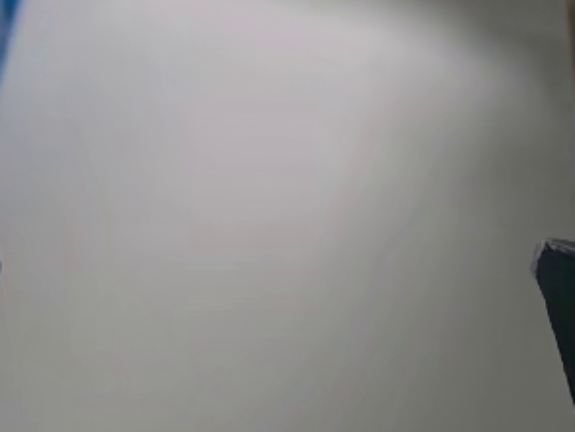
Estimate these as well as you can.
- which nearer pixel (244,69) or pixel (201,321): pixel (201,321)
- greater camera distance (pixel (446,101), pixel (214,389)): pixel (446,101)
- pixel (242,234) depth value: 22.6 centimeters
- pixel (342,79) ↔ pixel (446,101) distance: 3.8 centimeters
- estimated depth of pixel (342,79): 28.8 centimeters
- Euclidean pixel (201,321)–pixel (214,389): 2.1 centimeters
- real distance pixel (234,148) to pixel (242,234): 3.8 centimeters
